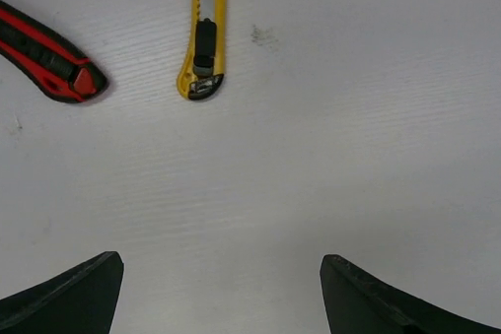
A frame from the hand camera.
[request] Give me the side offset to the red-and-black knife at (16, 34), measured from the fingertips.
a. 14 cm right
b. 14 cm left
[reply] b
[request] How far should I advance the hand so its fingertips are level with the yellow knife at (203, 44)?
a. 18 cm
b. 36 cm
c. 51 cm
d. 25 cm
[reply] a
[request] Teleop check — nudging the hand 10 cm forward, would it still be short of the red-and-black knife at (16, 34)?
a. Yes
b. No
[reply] a
